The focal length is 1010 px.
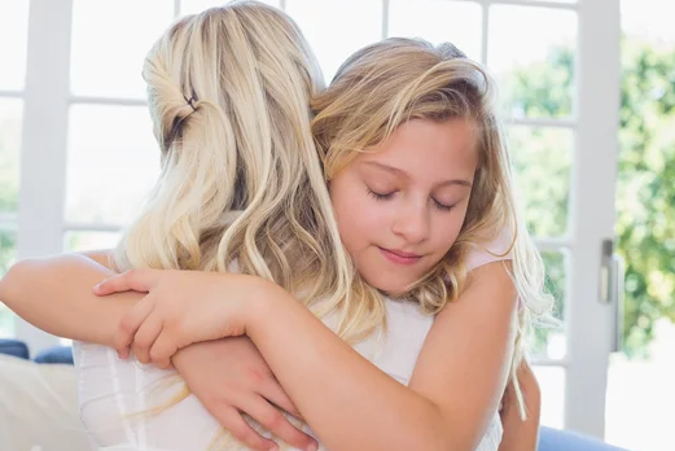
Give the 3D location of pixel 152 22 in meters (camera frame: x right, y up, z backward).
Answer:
(-0.51, 0.56, -2.81)

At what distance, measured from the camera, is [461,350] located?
116 centimetres

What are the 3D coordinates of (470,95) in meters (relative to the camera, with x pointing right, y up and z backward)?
(0.17, 0.16, -1.26)

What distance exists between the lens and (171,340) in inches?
43.5

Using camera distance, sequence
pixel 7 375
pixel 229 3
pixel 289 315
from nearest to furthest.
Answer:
1. pixel 289 315
2. pixel 229 3
3. pixel 7 375

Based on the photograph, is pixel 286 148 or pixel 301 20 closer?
pixel 286 148

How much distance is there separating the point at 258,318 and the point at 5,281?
0.37 m

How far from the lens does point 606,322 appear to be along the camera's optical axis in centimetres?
288

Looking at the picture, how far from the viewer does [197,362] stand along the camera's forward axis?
114 cm

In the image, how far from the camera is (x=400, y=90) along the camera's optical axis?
1209 millimetres

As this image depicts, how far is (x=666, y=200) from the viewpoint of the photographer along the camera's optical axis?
806 centimetres

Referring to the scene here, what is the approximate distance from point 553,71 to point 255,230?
2034 mm

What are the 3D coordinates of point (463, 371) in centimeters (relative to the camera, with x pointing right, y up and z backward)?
(14, -17, -115)

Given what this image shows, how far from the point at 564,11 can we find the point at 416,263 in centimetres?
190

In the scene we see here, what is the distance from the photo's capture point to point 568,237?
2912mm

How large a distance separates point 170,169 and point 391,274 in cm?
31

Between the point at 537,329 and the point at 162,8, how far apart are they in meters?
1.49

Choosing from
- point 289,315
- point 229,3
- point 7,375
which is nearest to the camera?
point 289,315

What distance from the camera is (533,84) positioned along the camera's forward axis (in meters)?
3.05

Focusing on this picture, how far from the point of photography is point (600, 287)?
2.88 meters

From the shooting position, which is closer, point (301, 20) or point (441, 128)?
point (441, 128)

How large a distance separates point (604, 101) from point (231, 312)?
6.77ft
